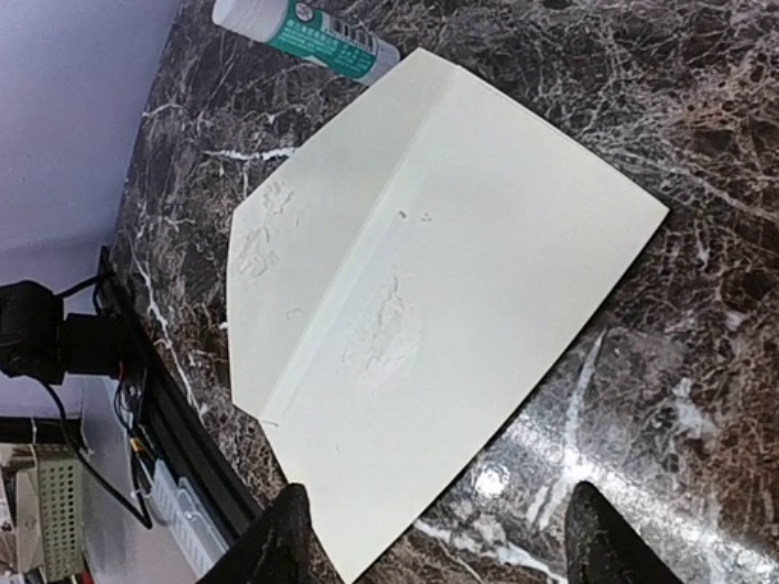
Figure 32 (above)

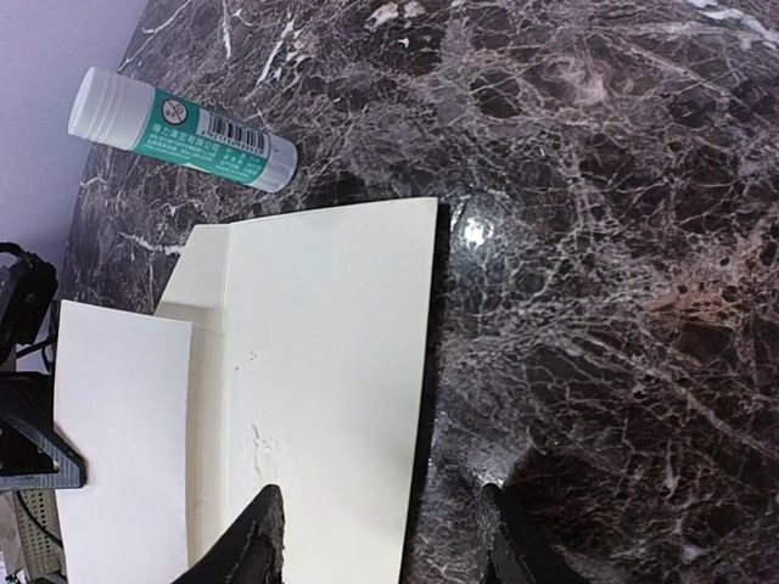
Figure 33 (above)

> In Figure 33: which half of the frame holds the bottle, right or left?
left
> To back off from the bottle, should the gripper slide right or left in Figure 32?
right
